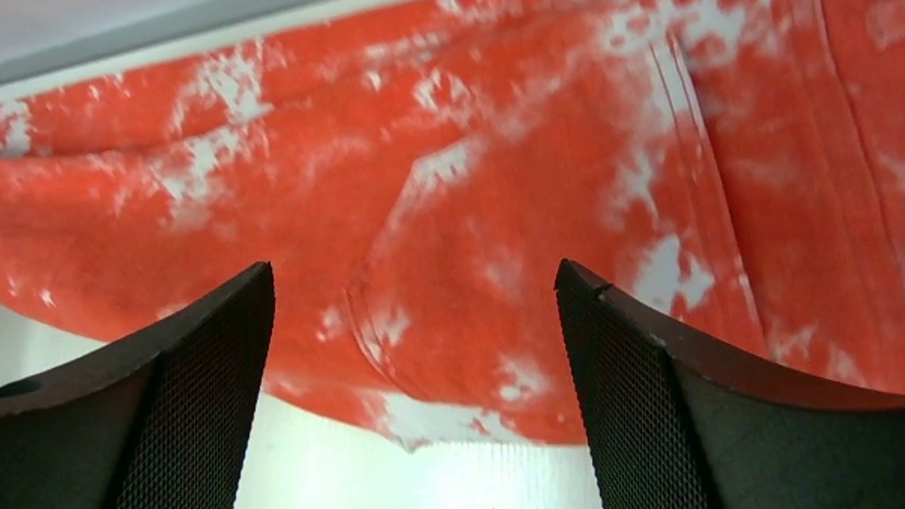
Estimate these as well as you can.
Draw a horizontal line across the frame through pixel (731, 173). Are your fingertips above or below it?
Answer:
below
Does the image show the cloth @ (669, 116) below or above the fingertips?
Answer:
above
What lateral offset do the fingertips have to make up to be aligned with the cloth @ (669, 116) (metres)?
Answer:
0.096 m to the right
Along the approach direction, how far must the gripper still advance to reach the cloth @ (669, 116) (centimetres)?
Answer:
8.4 cm
